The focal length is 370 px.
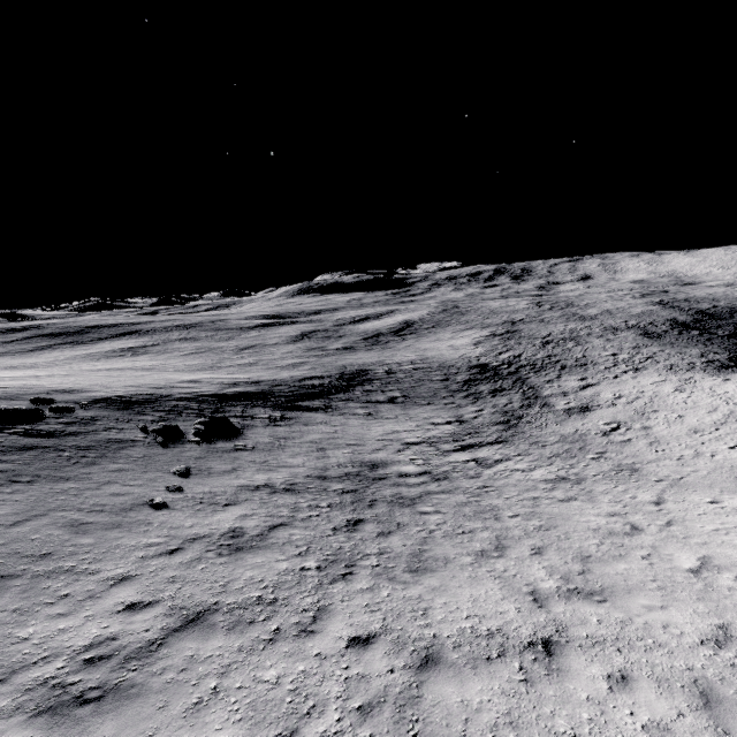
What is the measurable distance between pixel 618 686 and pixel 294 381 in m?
30.7

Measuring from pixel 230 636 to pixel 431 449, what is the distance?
1463 cm

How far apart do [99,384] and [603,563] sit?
102 feet

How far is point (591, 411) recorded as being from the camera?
25.5 m

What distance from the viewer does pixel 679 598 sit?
7.99 metres

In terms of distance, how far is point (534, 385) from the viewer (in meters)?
32.5

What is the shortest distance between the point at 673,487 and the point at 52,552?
20.0m

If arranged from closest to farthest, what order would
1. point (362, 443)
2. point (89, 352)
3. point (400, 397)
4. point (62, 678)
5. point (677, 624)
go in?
point (62, 678) → point (677, 624) → point (362, 443) → point (400, 397) → point (89, 352)

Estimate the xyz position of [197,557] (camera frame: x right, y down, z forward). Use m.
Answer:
(-4.00, 4.43, 8.61)

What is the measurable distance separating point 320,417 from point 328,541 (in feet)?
49.0

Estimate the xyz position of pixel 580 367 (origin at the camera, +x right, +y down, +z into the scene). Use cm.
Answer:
(2067, -6, 3584)

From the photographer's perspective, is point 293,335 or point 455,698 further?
point 293,335

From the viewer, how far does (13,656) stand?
5.52 metres

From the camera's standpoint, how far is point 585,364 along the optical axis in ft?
120

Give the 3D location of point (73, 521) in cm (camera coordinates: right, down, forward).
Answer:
(-773, 399, 964)

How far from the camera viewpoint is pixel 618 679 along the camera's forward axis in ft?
19.2

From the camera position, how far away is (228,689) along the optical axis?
5246 millimetres

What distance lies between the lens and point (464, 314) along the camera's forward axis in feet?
246

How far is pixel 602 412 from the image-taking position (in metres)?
25.1

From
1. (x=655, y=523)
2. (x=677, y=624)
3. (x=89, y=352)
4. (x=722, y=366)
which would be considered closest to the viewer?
(x=677, y=624)

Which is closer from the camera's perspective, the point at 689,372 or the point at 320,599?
the point at 320,599

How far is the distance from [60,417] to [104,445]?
4999 millimetres

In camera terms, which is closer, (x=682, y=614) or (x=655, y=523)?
(x=682, y=614)
